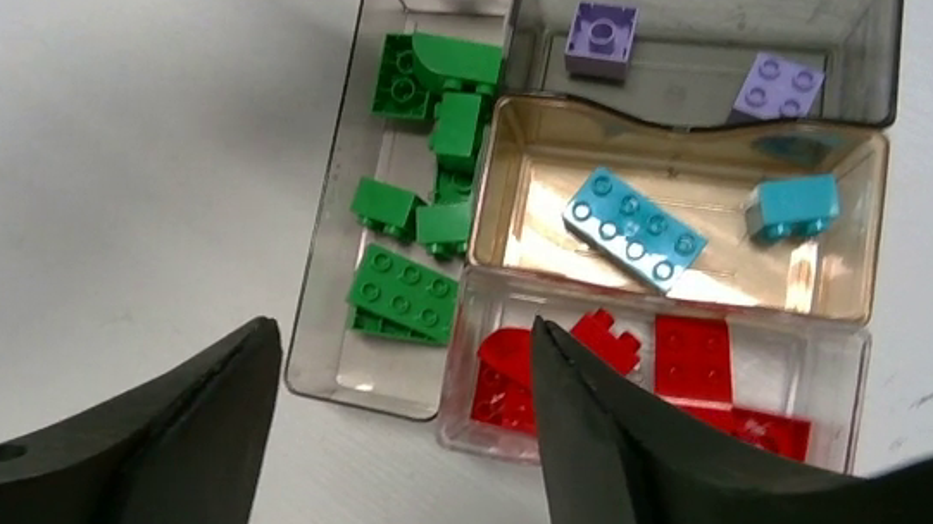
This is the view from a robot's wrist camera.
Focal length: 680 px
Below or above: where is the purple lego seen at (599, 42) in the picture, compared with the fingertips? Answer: Above.
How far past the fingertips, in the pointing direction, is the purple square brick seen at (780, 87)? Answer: 183 mm.
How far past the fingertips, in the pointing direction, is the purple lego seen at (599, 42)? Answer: 217 mm.
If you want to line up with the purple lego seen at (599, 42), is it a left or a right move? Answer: Right.
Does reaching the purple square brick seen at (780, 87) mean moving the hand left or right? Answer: Right.
